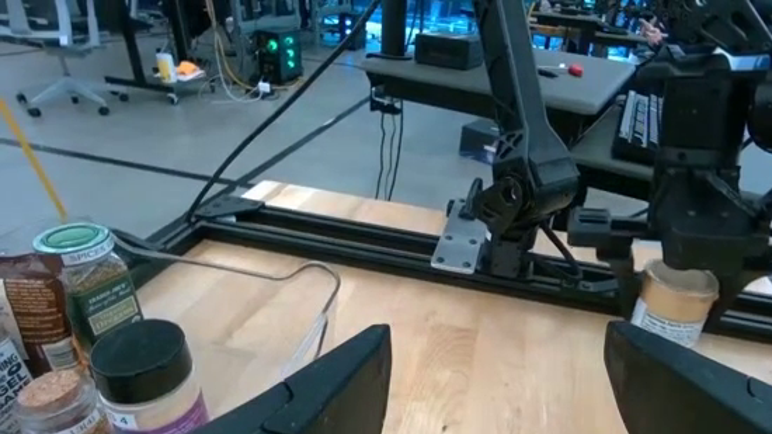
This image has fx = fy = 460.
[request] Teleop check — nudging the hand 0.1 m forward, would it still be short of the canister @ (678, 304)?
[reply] yes
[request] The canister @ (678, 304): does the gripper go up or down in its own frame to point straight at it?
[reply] down
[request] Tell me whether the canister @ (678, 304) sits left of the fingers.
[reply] no
